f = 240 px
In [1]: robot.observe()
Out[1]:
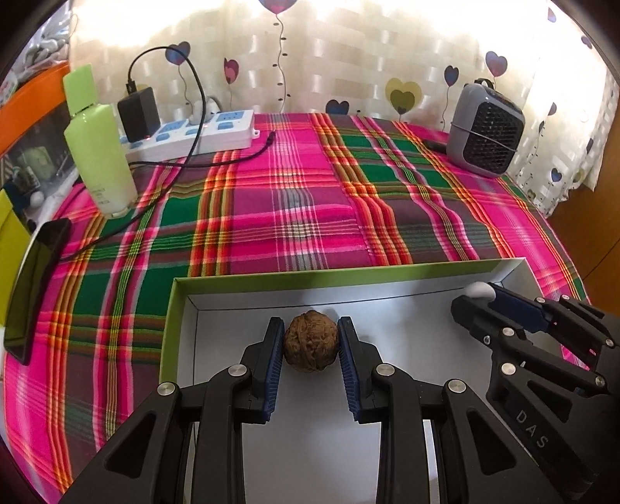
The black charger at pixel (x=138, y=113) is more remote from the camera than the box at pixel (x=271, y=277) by 0.077 m.
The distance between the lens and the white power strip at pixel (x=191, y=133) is 0.221 m.
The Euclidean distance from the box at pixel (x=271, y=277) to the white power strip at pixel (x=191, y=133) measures 0.225 m.
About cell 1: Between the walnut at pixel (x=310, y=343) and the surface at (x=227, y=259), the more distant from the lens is the surface at (x=227, y=259).
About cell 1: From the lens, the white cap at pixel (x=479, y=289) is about 0.121 m away.
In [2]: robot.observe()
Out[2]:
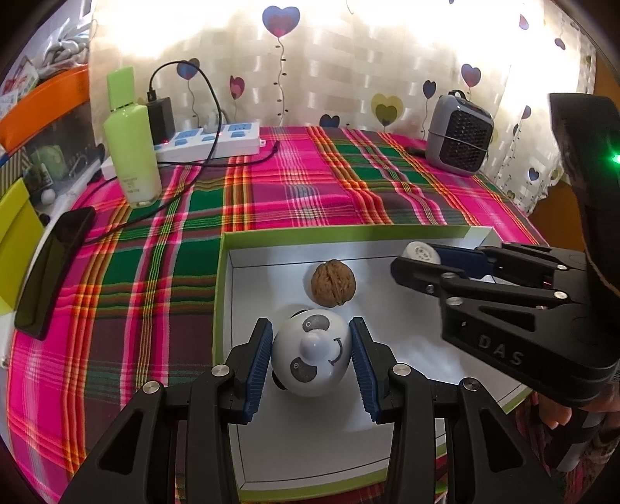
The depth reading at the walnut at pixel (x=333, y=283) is 0.142 m.
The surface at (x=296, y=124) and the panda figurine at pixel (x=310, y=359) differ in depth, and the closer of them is the panda figurine at pixel (x=310, y=359).
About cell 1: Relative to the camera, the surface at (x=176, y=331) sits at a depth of 0.099 m.
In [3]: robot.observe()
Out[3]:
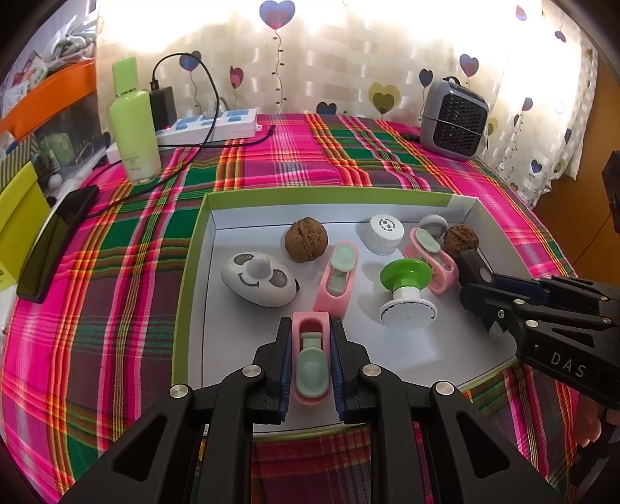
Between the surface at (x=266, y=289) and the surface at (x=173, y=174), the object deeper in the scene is the surface at (x=173, y=174).
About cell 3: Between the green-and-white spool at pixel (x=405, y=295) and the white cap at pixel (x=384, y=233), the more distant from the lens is the white cap.
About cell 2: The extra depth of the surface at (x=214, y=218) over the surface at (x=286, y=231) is 0.052 m.
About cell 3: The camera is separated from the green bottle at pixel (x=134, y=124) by 0.165 m.
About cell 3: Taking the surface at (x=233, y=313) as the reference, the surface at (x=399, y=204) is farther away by 0.046 m.
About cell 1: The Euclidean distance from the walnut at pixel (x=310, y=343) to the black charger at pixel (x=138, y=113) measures 0.310 m.
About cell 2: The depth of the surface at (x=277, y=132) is 0.354 m.
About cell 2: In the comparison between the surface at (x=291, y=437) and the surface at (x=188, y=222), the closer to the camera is the surface at (x=291, y=437).
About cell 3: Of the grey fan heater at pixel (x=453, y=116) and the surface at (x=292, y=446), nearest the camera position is the surface at (x=292, y=446).
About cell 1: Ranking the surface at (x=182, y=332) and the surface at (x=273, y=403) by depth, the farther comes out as the surface at (x=182, y=332).
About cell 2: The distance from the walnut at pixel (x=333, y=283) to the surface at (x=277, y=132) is 0.320 m.
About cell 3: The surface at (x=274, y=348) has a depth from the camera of 0.091 m.
